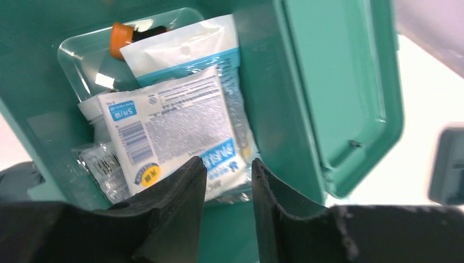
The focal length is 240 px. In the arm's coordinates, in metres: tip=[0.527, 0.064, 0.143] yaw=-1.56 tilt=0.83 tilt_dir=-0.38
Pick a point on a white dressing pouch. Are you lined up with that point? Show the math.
White dressing pouch: at (168, 118)
Going straight down, the gripper lands at: (207, 147)
Gap right in the picture ≈ -0.031 m
Gap up in the picture ≈ 0.024 m
Picture right, in the arm's axes = (cos(yaw), sin(yaw)) = (cos(-1.56), sin(-1.56)) = (0.011, -1.000)
Picture up, in the arm's axes = (-sin(yaw), cos(yaw)) = (1.000, 0.011)
Move = gap right × picture right + gap up × picture up = -0.031 × (0.011, -1.000) + 0.024 × (1.000, 0.011) = (0.024, 0.031) m
Target = tip + move = (0.527, 0.064) + (0.024, 0.031) = (0.551, 0.095) m
Distance to move = √(0.024² + 0.031²) = 0.039 m
Lined up (within 0.02 m)? 0.039 ≥ 0.02, so no
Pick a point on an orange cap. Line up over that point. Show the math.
Orange cap: at (121, 31)
Going straight down, the gripper lands at: (207, 147)
Gap right in the picture ≈ -0.061 m
Gap up in the picture ≈ 0.093 m
Picture right, in the arm's axes = (cos(yaw), sin(yaw)) = (cos(-1.56), sin(-1.56)) = (0.011, -1.000)
Picture up, in the arm's axes = (-sin(yaw), cos(yaw)) = (1.000, 0.011)
Move = gap right × picture right + gap up × picture up = -0.061 × (0.011, -1.000) + 0.093 × (1.000, 0.011) = (0.092, 0.062) m
Target = tip + move = (0.527, 0.064) + (0.092, 0.062) = (0.619, 0.126) m
Distance to move = √(0.092² + 0.062²) = 0.111 m
Lined up already (within 0.02 m)? 0.111 ≥ 0.02, so no
